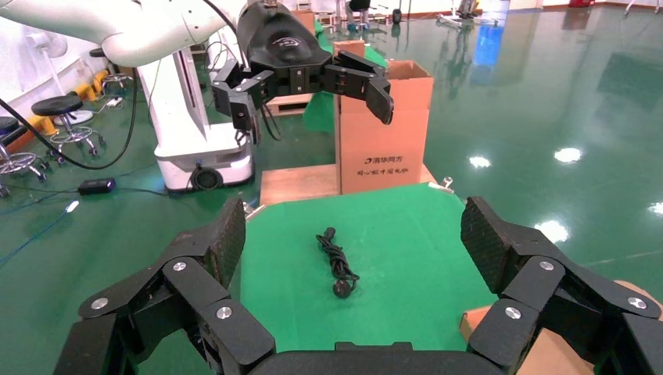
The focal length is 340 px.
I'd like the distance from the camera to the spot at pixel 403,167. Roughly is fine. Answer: 64 inches
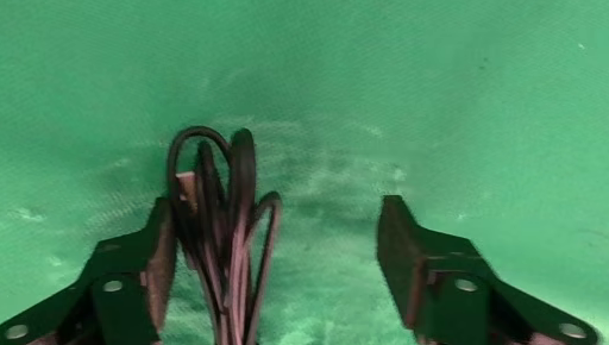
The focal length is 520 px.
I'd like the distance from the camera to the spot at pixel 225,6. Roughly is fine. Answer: 6 inches
